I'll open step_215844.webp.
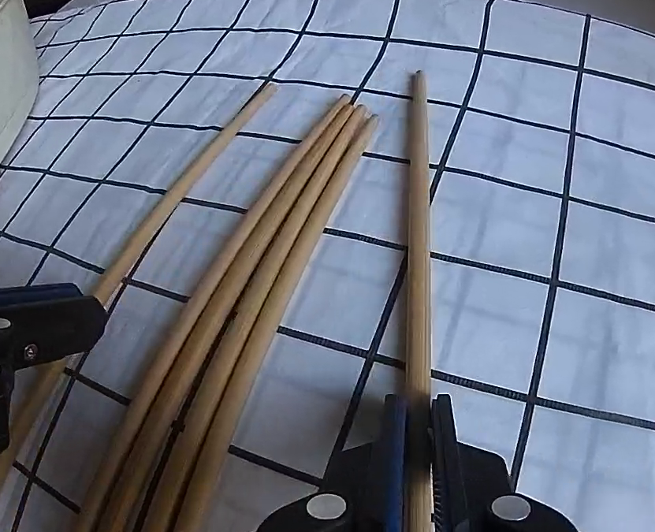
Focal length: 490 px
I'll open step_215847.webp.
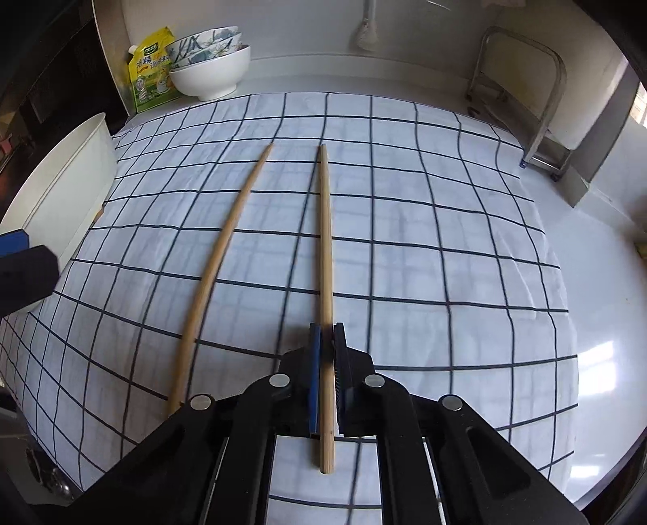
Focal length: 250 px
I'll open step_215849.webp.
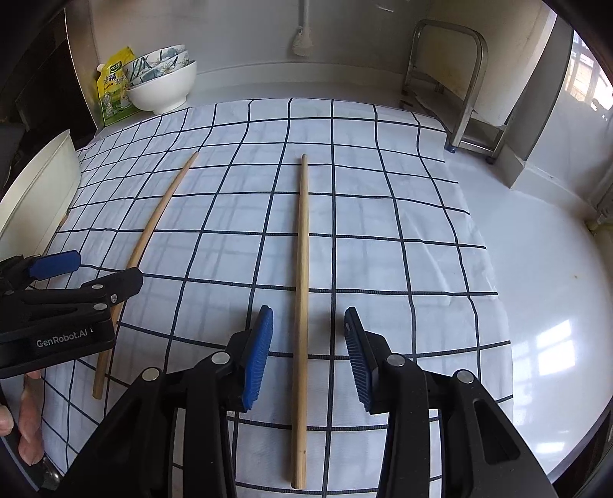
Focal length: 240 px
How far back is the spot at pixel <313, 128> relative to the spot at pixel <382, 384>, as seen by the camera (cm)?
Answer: 15.4
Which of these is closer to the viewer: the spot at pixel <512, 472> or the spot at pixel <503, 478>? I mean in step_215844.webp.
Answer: spot at pixel <503, 478>
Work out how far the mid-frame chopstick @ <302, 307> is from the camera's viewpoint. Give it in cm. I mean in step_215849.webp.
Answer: 12.8
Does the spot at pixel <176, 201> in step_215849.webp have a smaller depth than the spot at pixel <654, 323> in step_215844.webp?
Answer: No
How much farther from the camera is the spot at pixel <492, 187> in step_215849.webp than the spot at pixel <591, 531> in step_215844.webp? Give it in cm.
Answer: 10.2
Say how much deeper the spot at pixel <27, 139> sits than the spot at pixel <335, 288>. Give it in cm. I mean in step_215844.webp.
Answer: 9.2
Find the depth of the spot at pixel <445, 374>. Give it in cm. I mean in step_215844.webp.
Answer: 13.0
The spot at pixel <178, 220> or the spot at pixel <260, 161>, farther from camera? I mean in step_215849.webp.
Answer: spot at pixel <260, 161>
